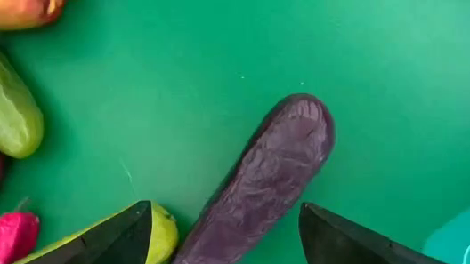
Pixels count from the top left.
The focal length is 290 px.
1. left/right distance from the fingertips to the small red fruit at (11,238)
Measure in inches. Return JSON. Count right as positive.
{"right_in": -5.2}
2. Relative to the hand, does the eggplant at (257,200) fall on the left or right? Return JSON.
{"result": "right"}
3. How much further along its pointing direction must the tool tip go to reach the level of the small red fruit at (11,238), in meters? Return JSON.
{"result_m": 0.057}
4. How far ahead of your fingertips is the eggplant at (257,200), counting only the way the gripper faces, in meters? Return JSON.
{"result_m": 0.036}
